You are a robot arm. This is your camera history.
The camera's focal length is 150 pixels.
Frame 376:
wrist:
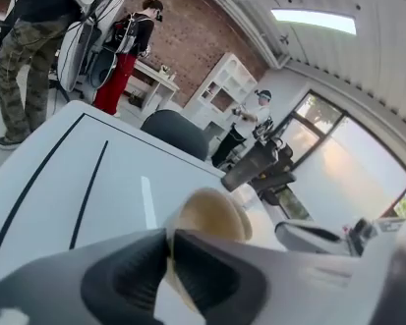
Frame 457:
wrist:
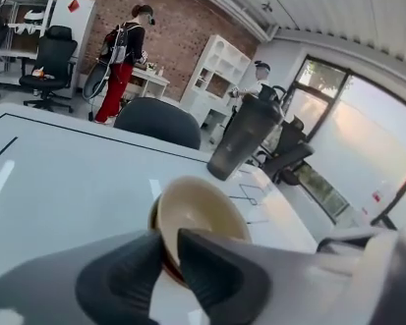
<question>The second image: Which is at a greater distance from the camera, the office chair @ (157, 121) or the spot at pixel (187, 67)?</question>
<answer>Measured from the camera, the farther of the office chair @ (157, 121) and the spot at pixel (187, 67) is the spot at pixel (187, 67).</answer>
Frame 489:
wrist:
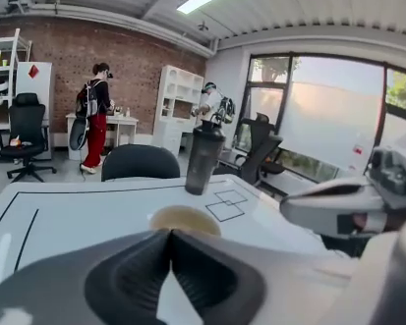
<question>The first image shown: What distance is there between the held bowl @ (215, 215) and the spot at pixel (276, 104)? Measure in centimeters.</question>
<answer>The distance of the held bowl @ (215, 215) from the spot at pixel (276, 104) is about 374.8 cm.</answer>
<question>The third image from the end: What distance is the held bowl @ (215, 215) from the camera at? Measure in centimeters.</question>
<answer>The distance from the camera to the held bowl @ (215, 215) is 15.9 cm.</answer>
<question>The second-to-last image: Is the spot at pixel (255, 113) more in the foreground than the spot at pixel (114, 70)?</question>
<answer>Yep</answer>
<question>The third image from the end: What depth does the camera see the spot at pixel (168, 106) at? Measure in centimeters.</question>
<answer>The distance between the lens and the spot at pixel (168, 106) is 318.7 cm.</answer>
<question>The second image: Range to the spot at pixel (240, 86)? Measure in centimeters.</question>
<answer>The distance between the lens and the spot at pixel (240, 86) is 330.4 cm.</answer>
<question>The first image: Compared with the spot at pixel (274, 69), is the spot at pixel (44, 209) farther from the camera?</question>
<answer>Nope</answer>
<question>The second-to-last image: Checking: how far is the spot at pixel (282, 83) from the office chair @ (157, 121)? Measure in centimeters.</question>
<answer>Measured point to point, the spot at pixel (282, 83) and the office chair @ (157, 121) are 311.1 cm apart.</answer>
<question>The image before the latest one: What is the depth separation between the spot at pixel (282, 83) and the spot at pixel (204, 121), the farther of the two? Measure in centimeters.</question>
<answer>Seen from the camera, the spot at pixel (204, 121) lies further off than the spot at pixel (282, 83) by about 86.2 cm.</answer>
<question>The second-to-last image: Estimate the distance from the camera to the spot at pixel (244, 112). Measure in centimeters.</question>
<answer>The distance from the camera to the spot at pixel (244, 112) is 29.0 cm.</answer>
